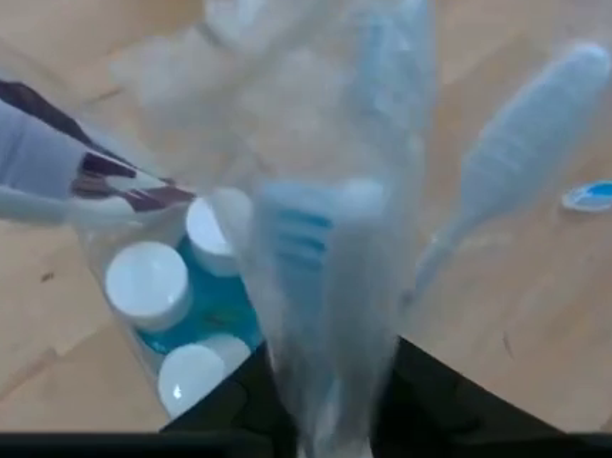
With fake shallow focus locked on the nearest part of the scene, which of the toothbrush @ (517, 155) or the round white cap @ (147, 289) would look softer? the toothbrush
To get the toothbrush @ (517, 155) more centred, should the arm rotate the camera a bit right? yes
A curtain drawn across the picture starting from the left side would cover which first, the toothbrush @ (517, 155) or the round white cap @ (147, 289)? the round white cap
